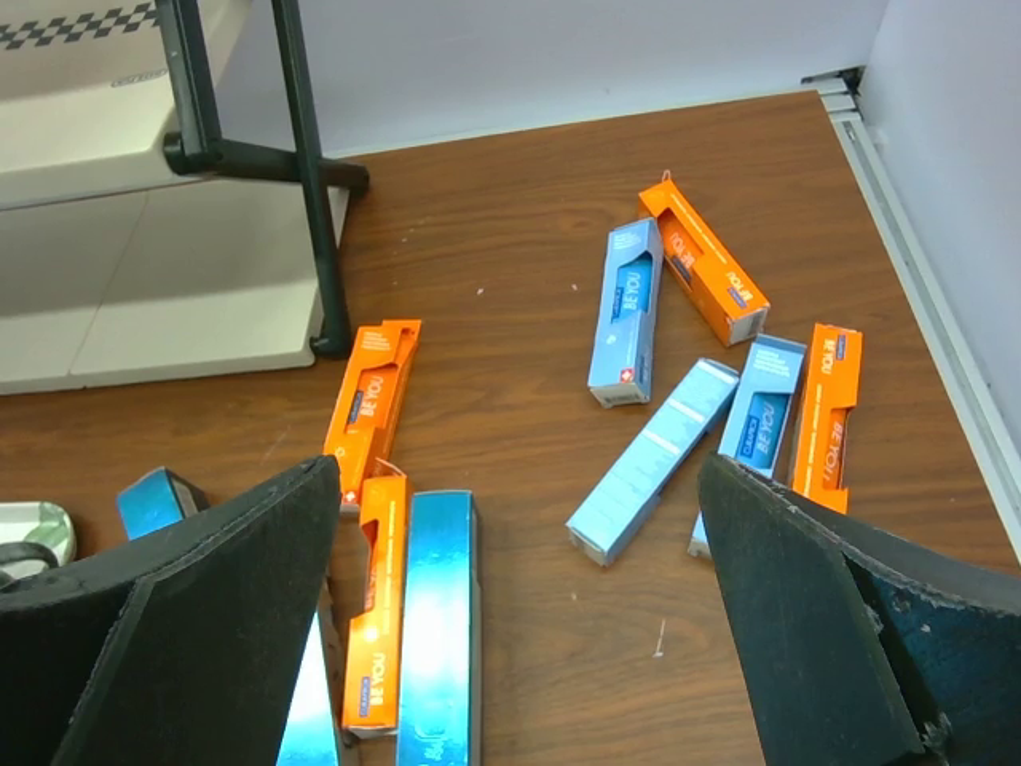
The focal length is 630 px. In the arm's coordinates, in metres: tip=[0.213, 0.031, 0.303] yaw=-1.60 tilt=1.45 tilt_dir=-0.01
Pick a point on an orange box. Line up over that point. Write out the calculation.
Orange box: at (728, 299)
Spot straight below the gripper: (597, 671)
Offset right in the picture ≈ 0.118 m
Offset up in the picture ≈ 0.255 m
Picture right, in the arm's axes = (cos(yaw), sin(yaw)) = (cos(-1.60), sin(-1.60)) = (-0.029, -1.000)
Picture up, in the arm's axes = (-sin(yaw), cos(yaw)) = (1.000, -0.029)
Move = offset right × picture right + offset up × picture up = 0.118 × (-0.029, -1.000) + 0.255 × (1.000, -0.029) = (0.252, -0.125) m
Target = tip + move = (0.213, 0.031) + (0.252, -0.125) = (0.465, -0.094) m
Distance to move = √(0.252² + (-0.125)²) = 0.281 m
Lined up before the move (within 0.02 m)? 0.281 ≥ 0.02, so no
